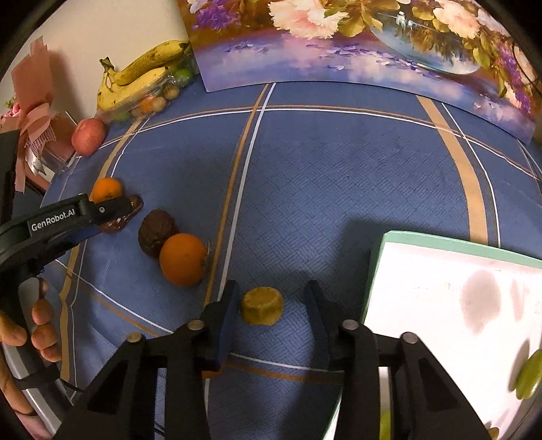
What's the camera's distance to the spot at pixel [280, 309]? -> 116 millimeters
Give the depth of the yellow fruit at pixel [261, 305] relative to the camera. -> 111 millimeters
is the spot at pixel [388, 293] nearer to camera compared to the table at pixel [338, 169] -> Yes
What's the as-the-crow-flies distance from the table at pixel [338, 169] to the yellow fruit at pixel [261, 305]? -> 114 millimeters
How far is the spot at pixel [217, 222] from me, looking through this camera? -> 155 millimeters
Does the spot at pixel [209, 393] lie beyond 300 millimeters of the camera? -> No
